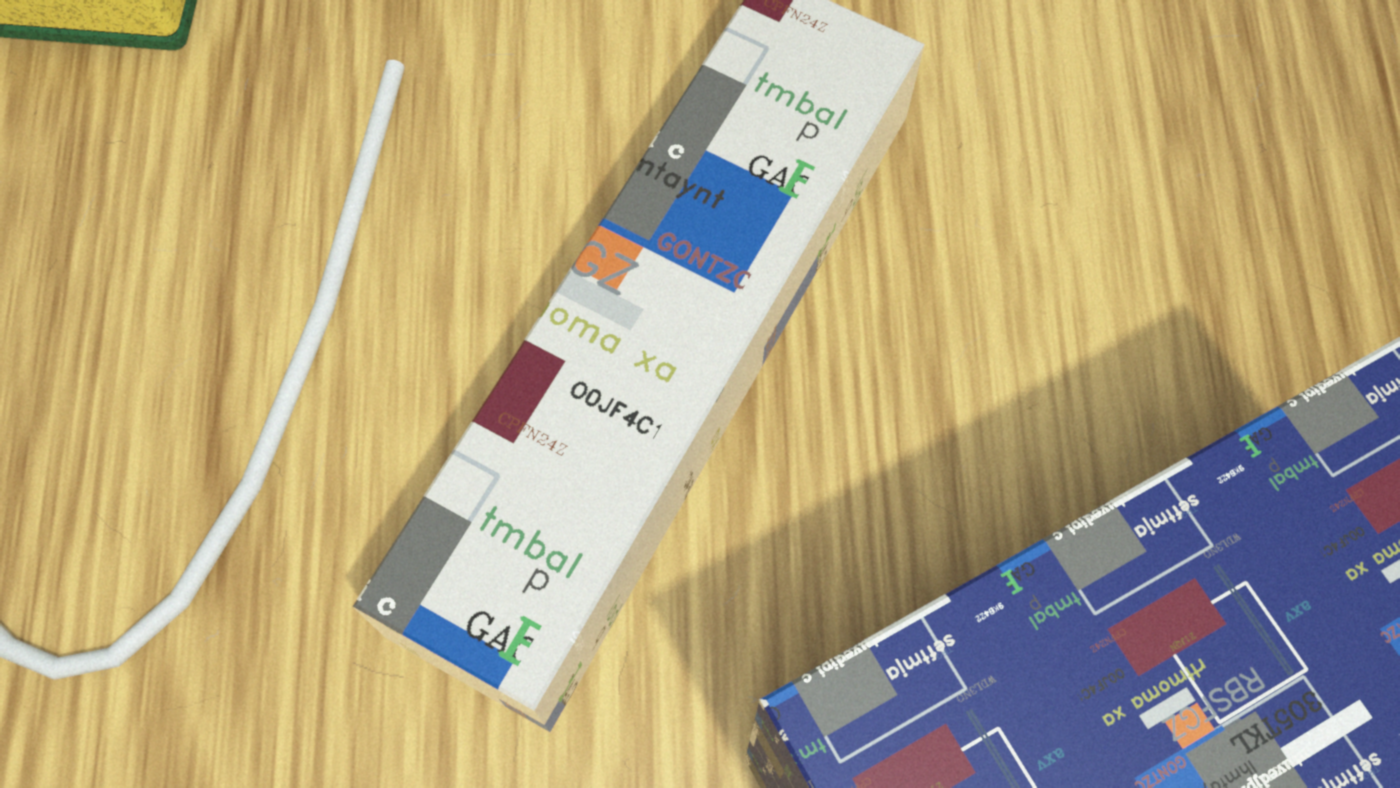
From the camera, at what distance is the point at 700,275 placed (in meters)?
0.334

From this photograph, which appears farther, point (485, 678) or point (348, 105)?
point (348, 105)

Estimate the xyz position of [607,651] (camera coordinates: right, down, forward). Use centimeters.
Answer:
(-2.2, 6.0, 33.9)

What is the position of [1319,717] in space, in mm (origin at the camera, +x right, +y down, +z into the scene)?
(104, 54, 244)

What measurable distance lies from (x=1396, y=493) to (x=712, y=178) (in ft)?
0.534

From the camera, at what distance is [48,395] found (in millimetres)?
362

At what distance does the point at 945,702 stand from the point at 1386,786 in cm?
7.3

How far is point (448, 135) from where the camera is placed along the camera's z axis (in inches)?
15.26

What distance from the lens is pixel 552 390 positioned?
32.4cm

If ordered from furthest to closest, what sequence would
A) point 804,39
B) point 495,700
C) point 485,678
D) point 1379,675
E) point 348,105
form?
point 348,105 → point 804,39 → point 495,700 → point 485,678 → point 1379,675

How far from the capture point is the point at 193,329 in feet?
1.207

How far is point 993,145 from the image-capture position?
386 mm

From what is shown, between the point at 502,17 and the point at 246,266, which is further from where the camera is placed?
the point at 502,17

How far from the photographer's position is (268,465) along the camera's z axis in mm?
352

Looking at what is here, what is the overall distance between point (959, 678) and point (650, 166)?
152 millimetres

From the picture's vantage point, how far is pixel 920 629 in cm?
24.9

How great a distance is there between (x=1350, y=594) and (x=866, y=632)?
11.8 centimetres

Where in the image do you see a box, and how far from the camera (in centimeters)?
(643, 356), 32.7 centimeters
